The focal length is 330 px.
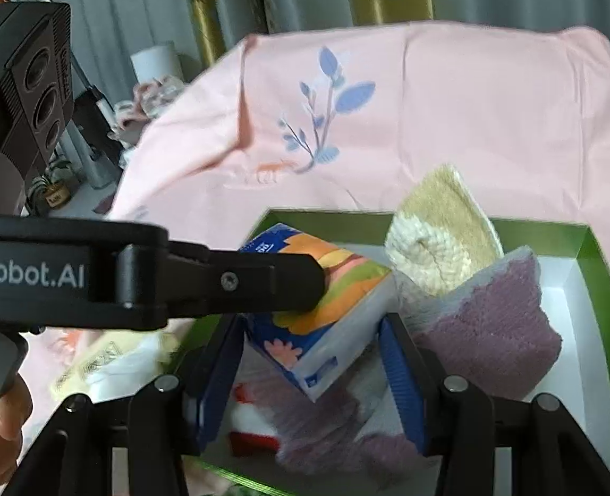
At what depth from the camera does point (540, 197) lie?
309mm

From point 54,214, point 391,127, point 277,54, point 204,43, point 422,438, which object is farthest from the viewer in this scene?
point 54,214

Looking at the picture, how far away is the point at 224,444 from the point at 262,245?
13.5cm

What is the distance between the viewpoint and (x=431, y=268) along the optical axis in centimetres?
21.8

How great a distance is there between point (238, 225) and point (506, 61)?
0.397 meters

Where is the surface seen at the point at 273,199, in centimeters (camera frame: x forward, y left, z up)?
(40.0, 3.9, 6.0)

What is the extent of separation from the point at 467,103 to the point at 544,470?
1.320 ft

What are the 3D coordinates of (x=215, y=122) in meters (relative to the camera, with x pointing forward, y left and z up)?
(0.511, 0.152, 0.212)

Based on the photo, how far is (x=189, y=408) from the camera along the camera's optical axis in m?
0.070

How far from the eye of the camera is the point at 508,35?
31.4 centimetres

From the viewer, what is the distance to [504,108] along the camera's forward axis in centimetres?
31.7

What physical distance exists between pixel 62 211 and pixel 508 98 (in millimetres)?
2249

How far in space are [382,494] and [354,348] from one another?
4.52 inches

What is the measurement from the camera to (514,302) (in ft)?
0.462

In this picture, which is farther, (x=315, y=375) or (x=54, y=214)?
(x=54, y=214)

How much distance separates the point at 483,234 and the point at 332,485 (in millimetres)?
184

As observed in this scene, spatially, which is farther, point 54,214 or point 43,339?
point 54,214

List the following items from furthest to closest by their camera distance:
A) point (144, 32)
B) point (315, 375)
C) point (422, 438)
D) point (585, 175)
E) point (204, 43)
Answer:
point (144, 32) → point (204, 43) → point (585, 175) → point (315, 375) → point (422, 438)

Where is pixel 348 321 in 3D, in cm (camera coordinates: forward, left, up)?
(10.5, -1.4, -2.4)

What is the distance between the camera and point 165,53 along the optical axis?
2.783ft

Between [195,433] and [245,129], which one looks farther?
[245,129]

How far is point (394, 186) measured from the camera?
1.269ft

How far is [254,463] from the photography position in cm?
16.7
